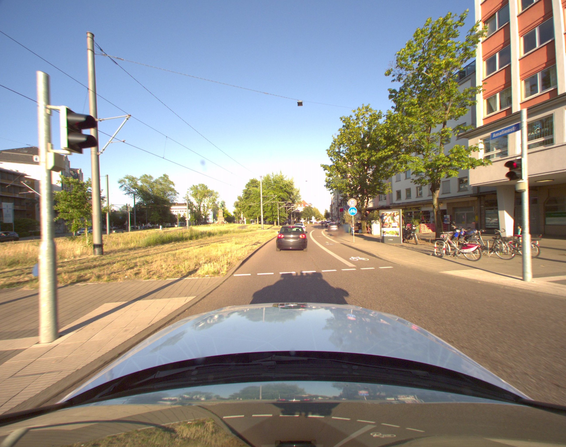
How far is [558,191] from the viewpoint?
54.5ft

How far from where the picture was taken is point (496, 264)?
760 centimetres

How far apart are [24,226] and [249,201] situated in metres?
51.7

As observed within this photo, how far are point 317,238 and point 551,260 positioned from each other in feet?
50.0

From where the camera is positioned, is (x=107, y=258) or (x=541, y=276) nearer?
(x=541, y=276)

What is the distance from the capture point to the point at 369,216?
1008 inches

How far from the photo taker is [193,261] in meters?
8.54

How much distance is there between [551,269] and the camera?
22.0 ft

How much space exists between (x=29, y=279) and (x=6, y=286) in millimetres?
723

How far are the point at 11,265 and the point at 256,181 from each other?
214ft

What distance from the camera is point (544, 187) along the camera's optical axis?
56.7ft

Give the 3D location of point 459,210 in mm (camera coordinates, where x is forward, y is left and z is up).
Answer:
(24556, -19970, 1374)

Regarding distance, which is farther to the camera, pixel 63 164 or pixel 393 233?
pixel 393 233

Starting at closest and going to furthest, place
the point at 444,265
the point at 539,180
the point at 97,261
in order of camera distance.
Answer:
the point at 444,265
the point at 97,261
the point at 539,180

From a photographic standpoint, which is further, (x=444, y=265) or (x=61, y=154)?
(x=444, y=265)

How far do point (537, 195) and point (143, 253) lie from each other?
29.9 metres

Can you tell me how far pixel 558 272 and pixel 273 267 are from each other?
8648 mm

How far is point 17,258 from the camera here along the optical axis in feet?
30.0

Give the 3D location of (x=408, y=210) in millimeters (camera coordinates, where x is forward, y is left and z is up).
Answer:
(31120, -17894, 1753)

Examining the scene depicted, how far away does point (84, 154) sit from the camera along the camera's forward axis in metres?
3.09

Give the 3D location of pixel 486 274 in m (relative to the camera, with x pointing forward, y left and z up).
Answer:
(6.17, -5.83, -1.51)

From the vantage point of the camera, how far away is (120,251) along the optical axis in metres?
12.9

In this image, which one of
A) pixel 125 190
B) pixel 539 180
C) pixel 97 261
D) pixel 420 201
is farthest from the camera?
pixel 125 190
